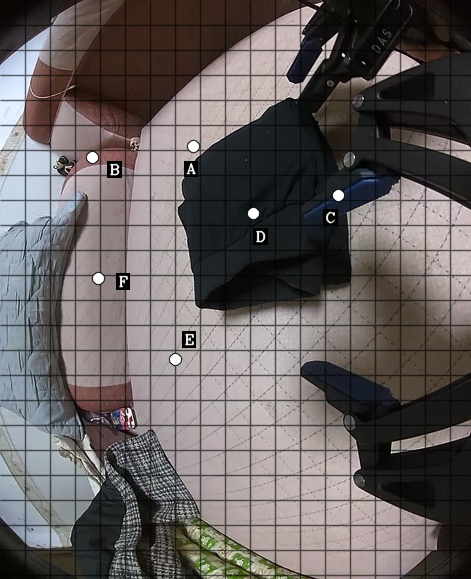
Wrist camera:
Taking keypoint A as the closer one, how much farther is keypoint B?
approximately 6 inches

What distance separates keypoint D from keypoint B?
approximately 27 inches

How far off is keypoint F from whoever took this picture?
approximately 19 inches

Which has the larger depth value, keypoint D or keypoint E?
keypoint E

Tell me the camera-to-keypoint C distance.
approximately 3 inches

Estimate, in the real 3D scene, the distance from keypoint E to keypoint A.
approximately 14 inches

